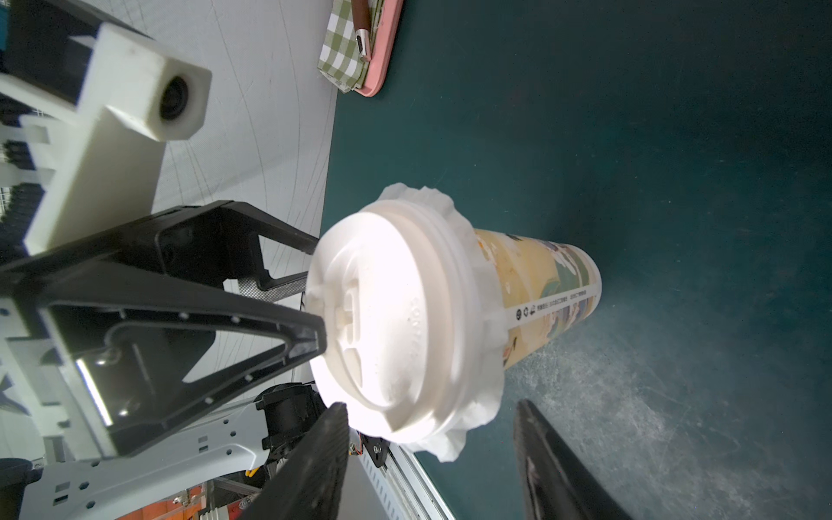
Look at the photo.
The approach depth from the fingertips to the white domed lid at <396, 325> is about 0.8 inches.
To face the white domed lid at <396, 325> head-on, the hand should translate 0.4 inches to the left and 0.8 inches up.
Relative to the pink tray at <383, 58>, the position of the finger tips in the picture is lower.
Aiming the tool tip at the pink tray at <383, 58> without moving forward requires 2.2 inches to the left and 5.4 inches up.
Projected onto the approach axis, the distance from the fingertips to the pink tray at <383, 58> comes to 16.6 inches.
